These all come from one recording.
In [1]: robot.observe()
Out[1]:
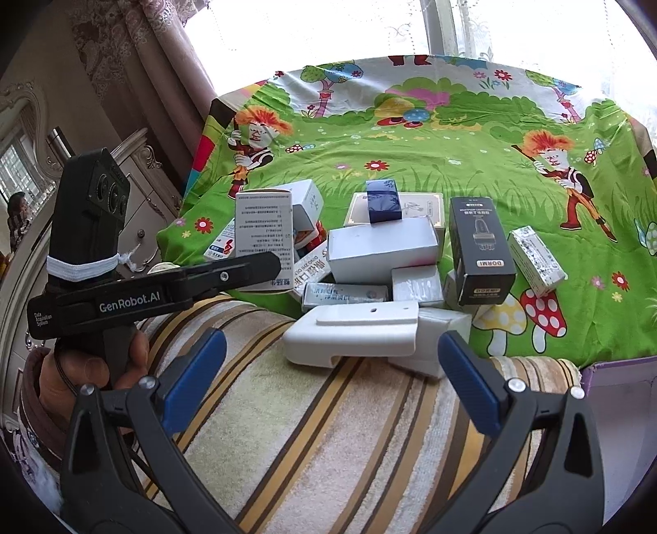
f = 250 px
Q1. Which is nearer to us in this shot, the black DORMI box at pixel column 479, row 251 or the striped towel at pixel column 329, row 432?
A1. striped towel

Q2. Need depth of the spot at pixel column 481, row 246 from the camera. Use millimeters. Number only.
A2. 155

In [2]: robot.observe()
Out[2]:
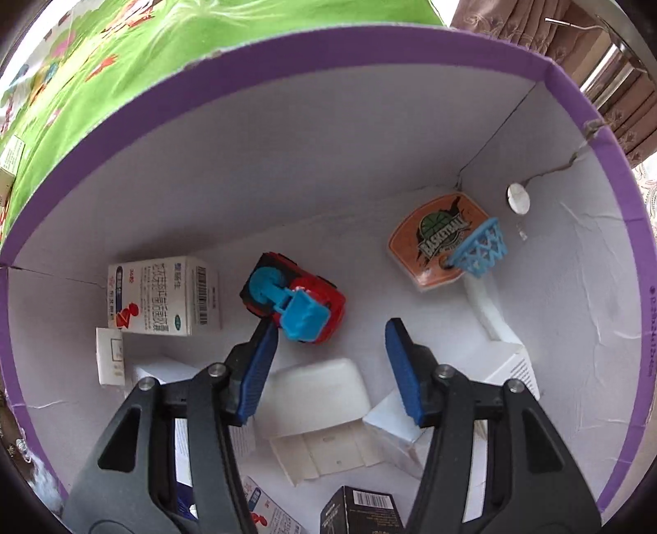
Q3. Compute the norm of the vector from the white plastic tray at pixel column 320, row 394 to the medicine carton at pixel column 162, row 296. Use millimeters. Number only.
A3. 104

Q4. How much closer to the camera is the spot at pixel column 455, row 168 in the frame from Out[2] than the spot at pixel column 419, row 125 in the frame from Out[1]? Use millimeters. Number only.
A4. 300

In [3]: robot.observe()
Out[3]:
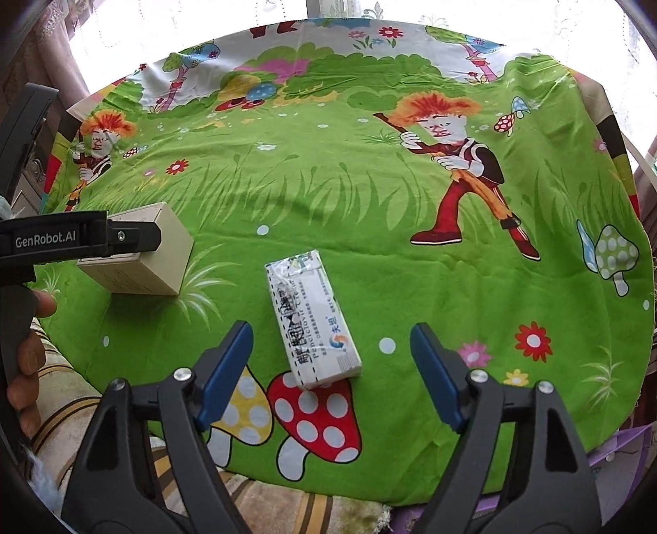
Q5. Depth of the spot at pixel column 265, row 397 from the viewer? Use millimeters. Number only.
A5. 126

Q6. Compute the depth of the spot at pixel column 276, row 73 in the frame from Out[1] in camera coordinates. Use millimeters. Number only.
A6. 551

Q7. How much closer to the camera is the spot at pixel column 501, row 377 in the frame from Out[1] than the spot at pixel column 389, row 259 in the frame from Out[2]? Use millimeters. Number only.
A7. 91

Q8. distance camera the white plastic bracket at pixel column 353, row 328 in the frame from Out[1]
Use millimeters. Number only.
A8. 143

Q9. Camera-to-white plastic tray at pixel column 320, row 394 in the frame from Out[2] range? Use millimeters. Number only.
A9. 121

